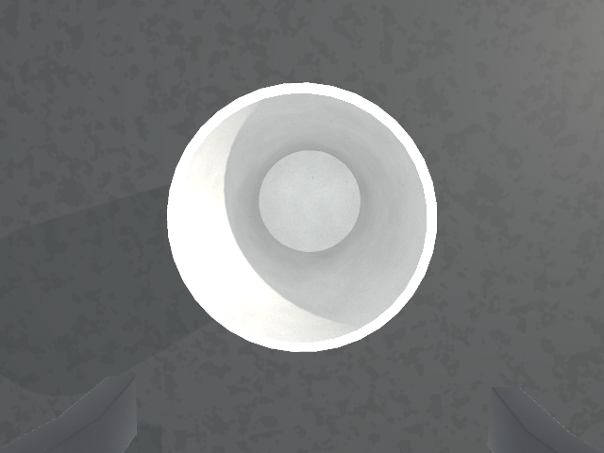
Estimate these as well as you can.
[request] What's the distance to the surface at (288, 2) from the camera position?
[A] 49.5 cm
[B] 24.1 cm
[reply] B
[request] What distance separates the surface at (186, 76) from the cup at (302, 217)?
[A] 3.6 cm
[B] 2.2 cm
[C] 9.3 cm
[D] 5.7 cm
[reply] C
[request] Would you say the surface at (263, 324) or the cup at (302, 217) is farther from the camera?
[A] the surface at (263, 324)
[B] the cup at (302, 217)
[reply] B
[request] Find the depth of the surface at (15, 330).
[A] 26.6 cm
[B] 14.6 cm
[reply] A
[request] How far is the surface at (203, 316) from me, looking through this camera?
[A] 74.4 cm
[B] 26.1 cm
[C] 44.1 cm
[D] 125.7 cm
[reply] B
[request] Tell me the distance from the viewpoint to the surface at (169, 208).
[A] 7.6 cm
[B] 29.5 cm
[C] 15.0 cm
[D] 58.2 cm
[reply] C
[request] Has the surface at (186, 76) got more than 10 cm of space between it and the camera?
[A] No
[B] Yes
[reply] B
